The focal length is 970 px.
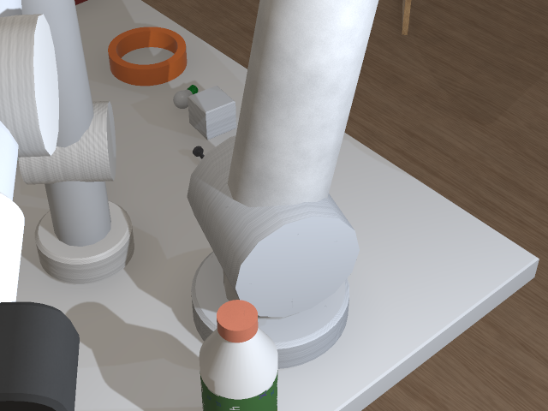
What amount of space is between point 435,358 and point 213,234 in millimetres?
946

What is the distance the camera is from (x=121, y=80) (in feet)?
3.88

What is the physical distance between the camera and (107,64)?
1.21 m

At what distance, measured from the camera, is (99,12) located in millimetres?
1302

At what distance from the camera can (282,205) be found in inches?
30.15

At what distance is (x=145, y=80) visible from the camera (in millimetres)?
1168

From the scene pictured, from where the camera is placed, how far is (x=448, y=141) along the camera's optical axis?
210.5 centimetres

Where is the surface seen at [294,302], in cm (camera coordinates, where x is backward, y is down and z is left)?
(-81.5, 8.1, -1.7)

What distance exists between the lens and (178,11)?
250.5cm

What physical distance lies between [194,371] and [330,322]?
0.13 m

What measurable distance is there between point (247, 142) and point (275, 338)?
0.18 metres

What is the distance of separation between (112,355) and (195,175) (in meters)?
0.18

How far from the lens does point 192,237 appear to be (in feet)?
3.21

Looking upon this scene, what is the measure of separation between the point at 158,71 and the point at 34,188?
8.96 inches

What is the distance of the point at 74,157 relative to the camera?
32.95 inches

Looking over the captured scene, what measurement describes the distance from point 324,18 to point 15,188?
0.49 meters

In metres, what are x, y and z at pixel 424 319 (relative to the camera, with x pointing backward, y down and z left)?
(-0.898, 0.105, -0.138)

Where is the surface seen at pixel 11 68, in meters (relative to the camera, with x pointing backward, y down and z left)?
(-0.455, -0.065, 0.124)
